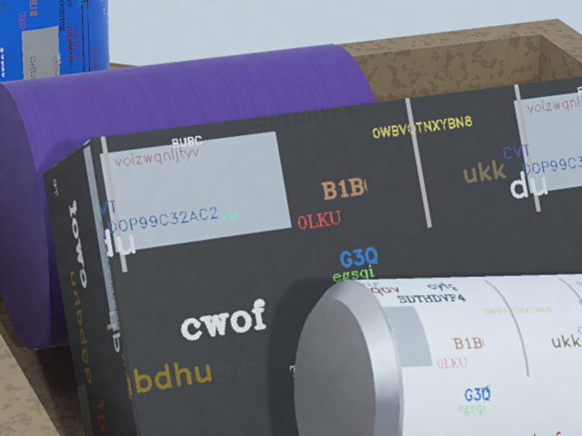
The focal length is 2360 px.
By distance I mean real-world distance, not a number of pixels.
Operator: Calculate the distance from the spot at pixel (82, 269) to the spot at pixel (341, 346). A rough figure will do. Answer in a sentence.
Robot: Going straight from the spot at pixel (82, 269) to the spot at pixel (341, 346) covers 0.11 m.
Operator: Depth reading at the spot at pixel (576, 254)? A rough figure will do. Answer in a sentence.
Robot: Along the camera's viewing axis, the spot at pixel (576, 254) is 0.64 m out.
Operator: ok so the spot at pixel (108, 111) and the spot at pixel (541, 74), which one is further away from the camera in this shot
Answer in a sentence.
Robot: Between the spot at pixel (108, 111) and the spot at pixel (541, 74), the object deeper in the scene is the spot at pixel (541, 74).
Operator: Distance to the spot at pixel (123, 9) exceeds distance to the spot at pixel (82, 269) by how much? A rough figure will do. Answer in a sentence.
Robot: Taking the spot at pixel (82, 269) as the reference, the spot at pixel (123, 9) is farther away by 2.72 m.
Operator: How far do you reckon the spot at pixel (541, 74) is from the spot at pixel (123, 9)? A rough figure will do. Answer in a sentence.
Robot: The distance of the spot at pixel (541, 74) from the spot at pixel (123, 9) is about 2.56 m.
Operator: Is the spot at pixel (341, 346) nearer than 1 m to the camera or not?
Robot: yes
